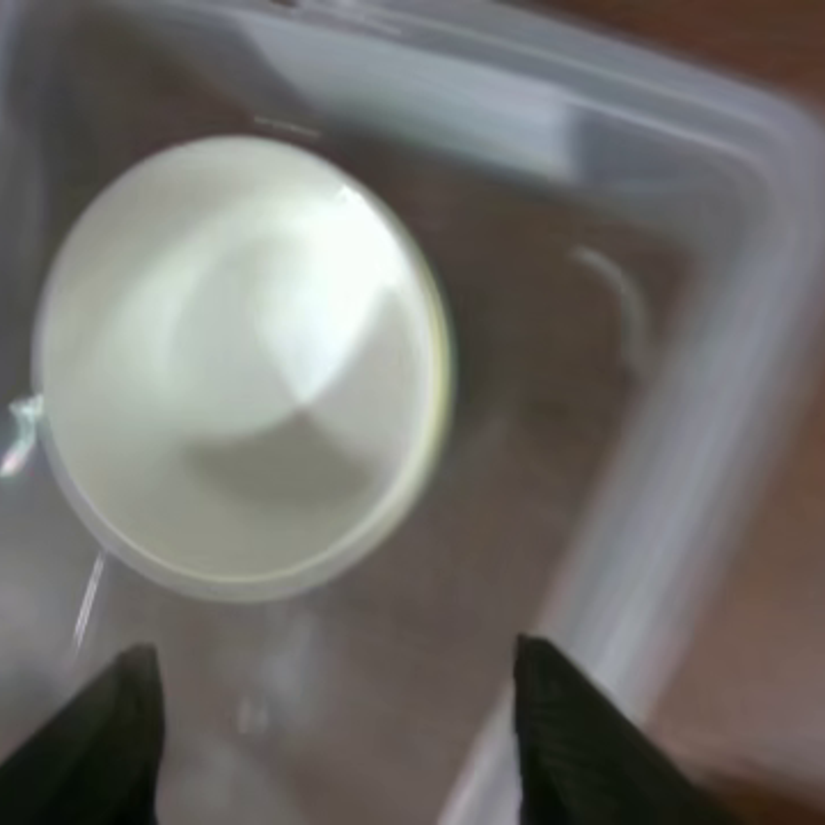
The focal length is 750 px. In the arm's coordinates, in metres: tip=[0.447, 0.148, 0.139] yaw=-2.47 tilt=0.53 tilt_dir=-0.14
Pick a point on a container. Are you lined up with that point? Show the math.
Container: at (626, 198)
Where the gripper would land: (501, 496)
Gap right in the image ≈ 0.035 m
Gap up in the image ≈ 0.090 m
Image right, in the arm's axes = (cos(yaw), sin(yaw)) = (cos(-2.47), sin(-2.47)) = (-0.783, -0.622)
Image up, in the arm's axes = (-sin(yaw), cos(yaw)) = (0.622, -0.783)
Move = gap right × image right + gap up × image up = 0.035 × (-0.783, -0.622) + 0.090 × (0.622, -0.783) = (0.029, -0.092) m
Goal = tip + move = (0.447, 0.148) + (0.029, -0.092) = (0.476, 0.056) m
Length of the move = √(0.029² + (-0.092)²) = 0.096 m
Lined up (within 0.02 m)? 0.096 ≥ 0.02, so no
